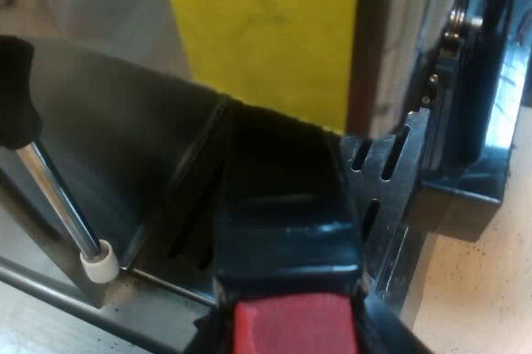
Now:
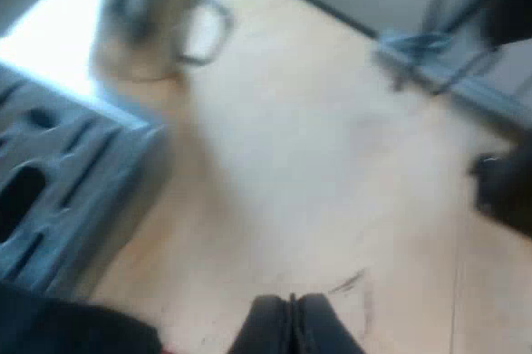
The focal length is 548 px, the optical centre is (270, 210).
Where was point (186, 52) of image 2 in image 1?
out of view
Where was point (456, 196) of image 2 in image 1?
out of view
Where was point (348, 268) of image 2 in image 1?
out of view
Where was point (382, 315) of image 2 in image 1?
out of view
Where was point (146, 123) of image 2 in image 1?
out of view
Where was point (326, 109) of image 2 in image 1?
out of view
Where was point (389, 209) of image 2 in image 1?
out of view
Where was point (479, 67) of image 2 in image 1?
out of view
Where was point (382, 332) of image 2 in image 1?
out of view
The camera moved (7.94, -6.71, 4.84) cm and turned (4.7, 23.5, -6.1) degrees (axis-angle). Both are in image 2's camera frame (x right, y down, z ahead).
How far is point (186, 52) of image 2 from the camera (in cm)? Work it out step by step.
Same point in image 1: out of view, so can't triangulate
Depth by eye: about 47.1 cm
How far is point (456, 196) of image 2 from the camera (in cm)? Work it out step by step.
Same point in image 1: out of view, so can't triangulate
Depth by eye: about 50.7 cm
